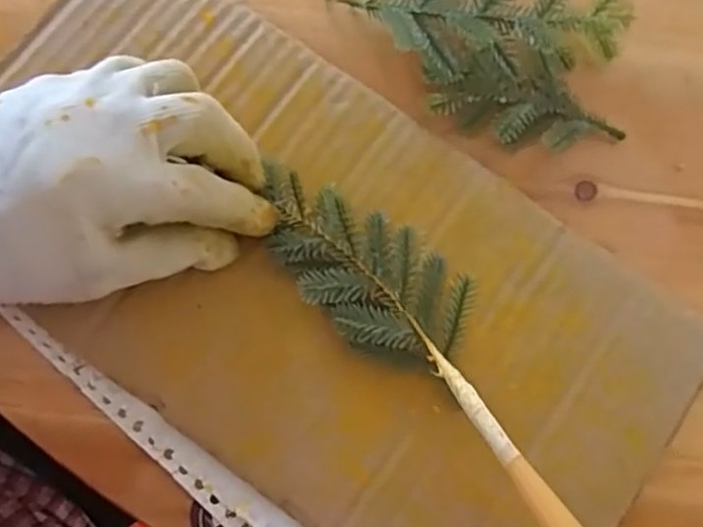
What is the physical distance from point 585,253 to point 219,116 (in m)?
0.17

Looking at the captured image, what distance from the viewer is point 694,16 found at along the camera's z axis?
342mm

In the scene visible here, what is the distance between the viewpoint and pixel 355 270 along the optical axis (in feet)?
0.92

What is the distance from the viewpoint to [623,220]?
313mm

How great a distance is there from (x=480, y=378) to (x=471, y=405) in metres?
0.03

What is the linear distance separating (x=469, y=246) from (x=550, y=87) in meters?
0.08

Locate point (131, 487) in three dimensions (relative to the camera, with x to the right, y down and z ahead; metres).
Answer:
(-0.087, 0.089, 0.271)

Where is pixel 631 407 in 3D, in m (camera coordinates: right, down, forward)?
(0.114, 0.059, 0.285)

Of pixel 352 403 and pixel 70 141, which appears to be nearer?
pixel 70 141

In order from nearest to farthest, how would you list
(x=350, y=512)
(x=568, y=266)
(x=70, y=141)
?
1. (x=70, y=141)
2. (x=350, y=512)
3. (x=568, y=266)

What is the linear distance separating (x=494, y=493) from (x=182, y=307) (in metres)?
0.15

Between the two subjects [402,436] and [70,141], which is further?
[402,436]

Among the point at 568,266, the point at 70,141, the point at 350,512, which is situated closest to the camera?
the point at 70,141

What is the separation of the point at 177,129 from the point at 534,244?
0.513 ft

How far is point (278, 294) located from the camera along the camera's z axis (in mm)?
284

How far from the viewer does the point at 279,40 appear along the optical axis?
1.030 feet

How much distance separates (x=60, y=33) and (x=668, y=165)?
28.2cm

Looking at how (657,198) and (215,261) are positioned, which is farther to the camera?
(657,198)

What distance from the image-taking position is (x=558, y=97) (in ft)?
1.02

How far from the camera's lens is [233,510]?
0.27 m

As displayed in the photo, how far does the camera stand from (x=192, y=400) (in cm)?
27.3

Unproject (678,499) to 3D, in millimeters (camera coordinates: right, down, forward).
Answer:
(133, 96, 285)

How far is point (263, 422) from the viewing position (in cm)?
27.3
